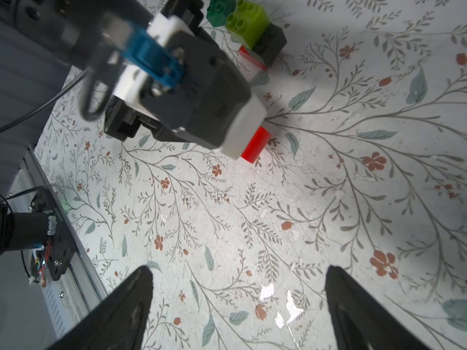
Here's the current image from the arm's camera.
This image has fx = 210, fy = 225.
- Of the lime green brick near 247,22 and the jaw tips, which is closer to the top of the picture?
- The lime green brick near 247,22 is closer to the top edge than the jaw tips.
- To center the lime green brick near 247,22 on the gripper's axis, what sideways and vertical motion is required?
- It's 0.4 centimetres to the right and 10.8 centimetres up.
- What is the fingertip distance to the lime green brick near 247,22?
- I'd put it at 20.7 centimetres.
